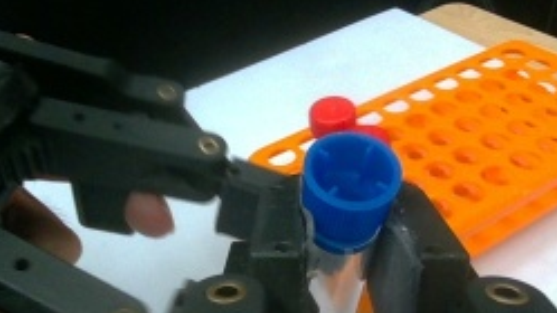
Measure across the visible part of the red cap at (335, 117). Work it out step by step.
True size ≈ 1.9 cm
Edges: (309, 117), (354, 117)
Size in pixels = 354 − 309 = 45 px
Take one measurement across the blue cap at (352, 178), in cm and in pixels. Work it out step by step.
True size ≈ 1.9 cm
Edges: (352, 133), (352, 251)
Size in pixels = 251 − 133 = 118 px
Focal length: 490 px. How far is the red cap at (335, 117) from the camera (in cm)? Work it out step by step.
Distance from the camera = focal length × true size / size in pixels = 490 × 1.9 / 45 = 20.7 cm
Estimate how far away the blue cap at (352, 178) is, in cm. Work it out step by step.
Distance from the camera = focal length × true size / size in pixels = 490 × 1.9 / 118 = 7.9 cm
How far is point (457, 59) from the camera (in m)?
0.46
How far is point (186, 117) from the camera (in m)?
0.15
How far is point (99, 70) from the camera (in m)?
0.14
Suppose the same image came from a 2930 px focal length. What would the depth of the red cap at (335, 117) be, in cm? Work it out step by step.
Distance from the camera = focal length × true size / size in pixels = 2930 × 1.9 / 45 = 123.7 cm
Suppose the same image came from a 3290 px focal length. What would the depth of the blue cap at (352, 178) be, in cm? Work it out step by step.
Distance from the camera = focal length × true size / size in pixels = 3290 × 1.9 / 118 = 53.0 cm
